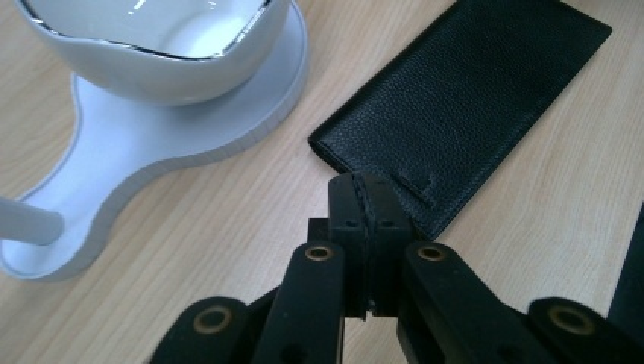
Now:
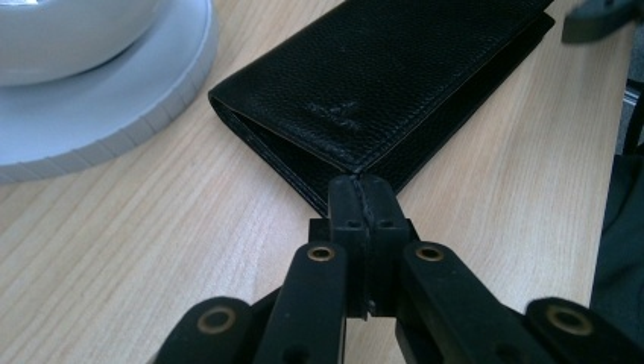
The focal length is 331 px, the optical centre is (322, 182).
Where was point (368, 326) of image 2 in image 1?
hidden
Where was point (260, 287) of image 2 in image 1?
hidden
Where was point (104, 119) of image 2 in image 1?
[224, 131]
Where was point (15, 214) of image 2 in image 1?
[169, 195]
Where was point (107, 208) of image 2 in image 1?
[225, 193]
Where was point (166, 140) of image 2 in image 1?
[264, 146]
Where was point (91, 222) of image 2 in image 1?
[216, 202]
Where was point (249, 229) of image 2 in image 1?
hidden
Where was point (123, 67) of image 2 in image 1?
[236, 93]
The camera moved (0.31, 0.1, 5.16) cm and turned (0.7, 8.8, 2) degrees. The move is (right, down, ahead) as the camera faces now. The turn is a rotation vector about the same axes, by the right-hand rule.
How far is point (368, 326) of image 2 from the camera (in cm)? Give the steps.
Match in image 1: hidden, so can't triangulate
Estimated depth ~ 13.4 cm
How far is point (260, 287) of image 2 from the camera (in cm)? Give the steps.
Match in image 1: hidden, so can't triangulate
Estimated depth ~ 13.6 cm
